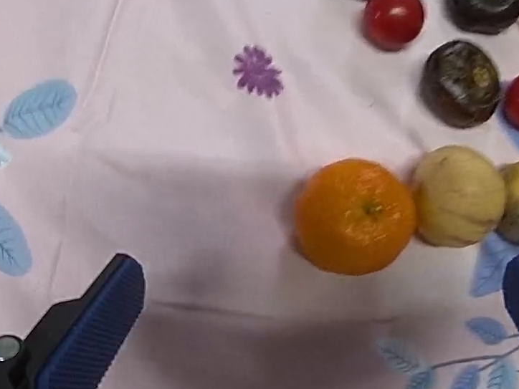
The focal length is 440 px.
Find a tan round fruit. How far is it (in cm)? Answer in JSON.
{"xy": [459, 190], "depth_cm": 16.5}
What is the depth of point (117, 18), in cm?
20.2
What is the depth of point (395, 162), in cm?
20.1
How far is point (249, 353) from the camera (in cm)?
16.4
